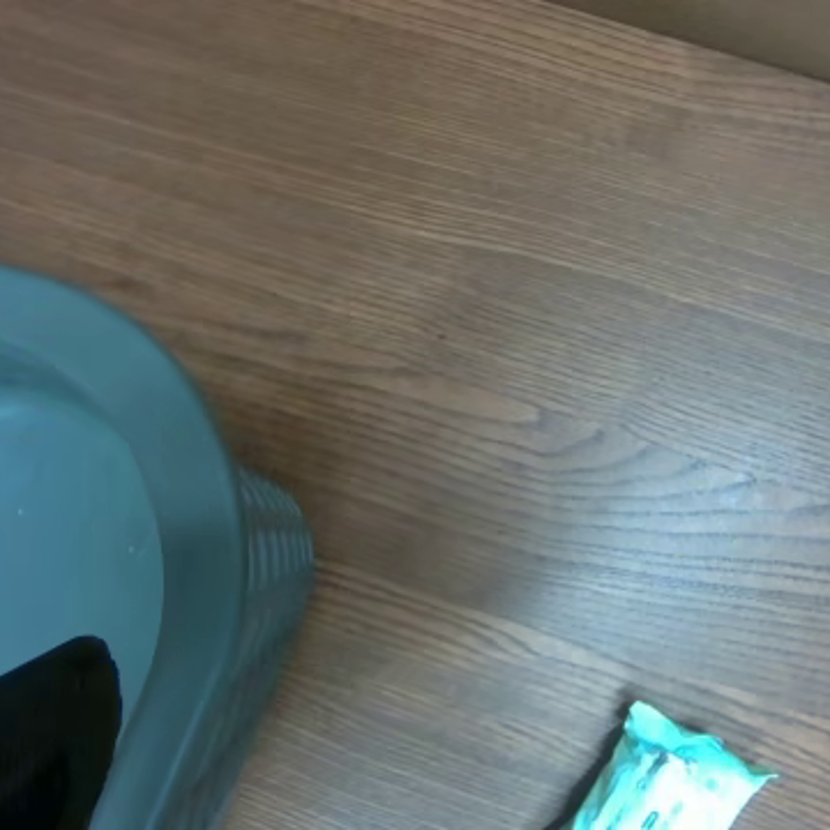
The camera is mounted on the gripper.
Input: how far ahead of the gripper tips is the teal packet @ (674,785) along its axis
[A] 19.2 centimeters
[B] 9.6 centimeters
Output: A
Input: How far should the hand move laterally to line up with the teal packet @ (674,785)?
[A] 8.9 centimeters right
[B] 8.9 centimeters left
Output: A
